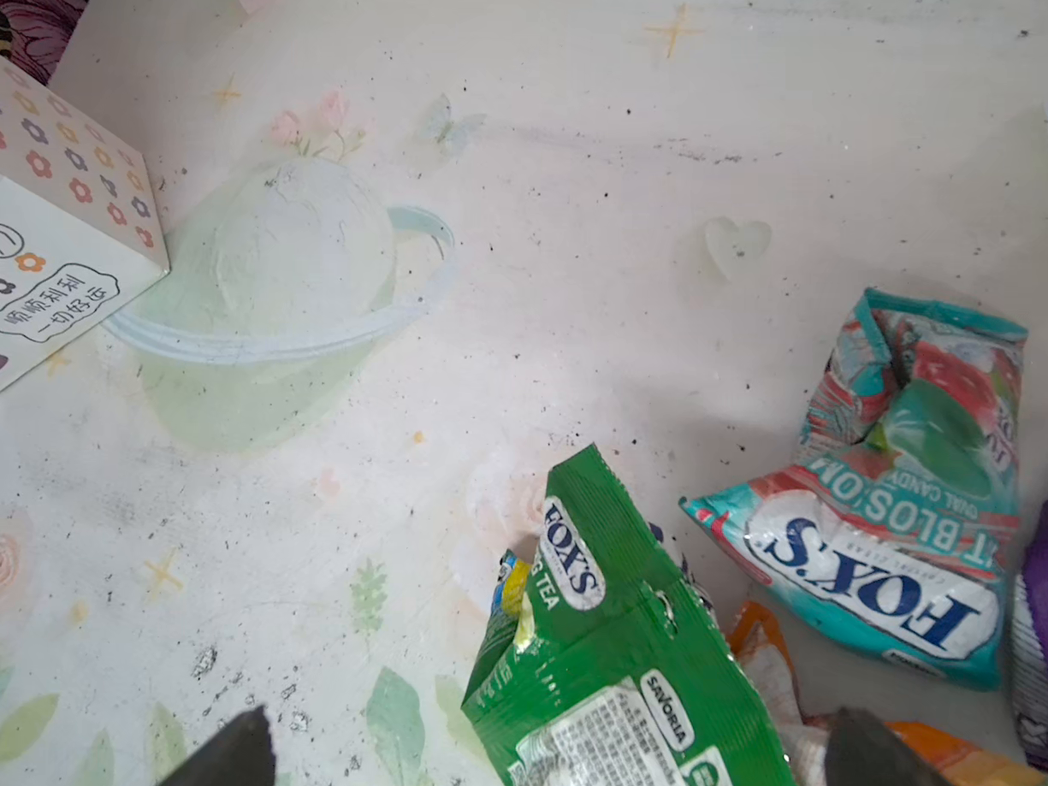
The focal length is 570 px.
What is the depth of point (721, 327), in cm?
29.0
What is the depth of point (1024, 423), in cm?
24.7
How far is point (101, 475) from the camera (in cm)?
37.5
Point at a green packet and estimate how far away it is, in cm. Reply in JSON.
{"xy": [620, 644], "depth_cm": 18.4}
